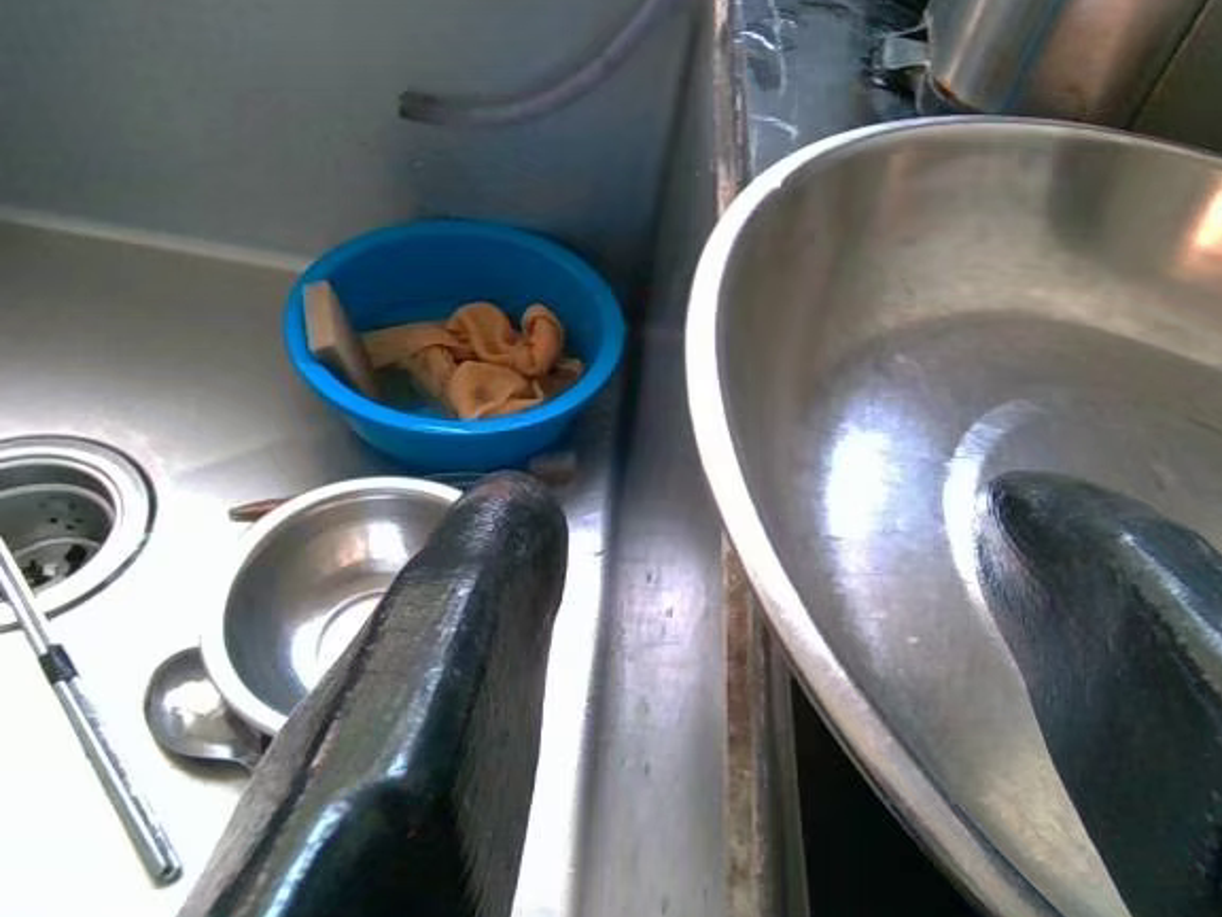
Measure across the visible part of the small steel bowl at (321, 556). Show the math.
Physical span ~ 10.4 cm
Opposite edges: (223, 692), (379, 478)
Span in pixels = sqrt((379 - 223)**2 + (692 - 478)**2) = 265 px
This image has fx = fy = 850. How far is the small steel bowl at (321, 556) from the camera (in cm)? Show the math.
Distance from the camera = focal length * physical span / span in pixels = 850 * 10.4 / 265 = 33.4 cm
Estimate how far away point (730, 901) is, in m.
0.10
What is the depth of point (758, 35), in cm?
27.8
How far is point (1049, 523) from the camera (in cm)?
8.7
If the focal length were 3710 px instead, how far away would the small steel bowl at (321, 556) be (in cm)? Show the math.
Distance from the camera = focal length * physical span / span in pixels = 3710 * 10.4 / 265 = 145.6 cm
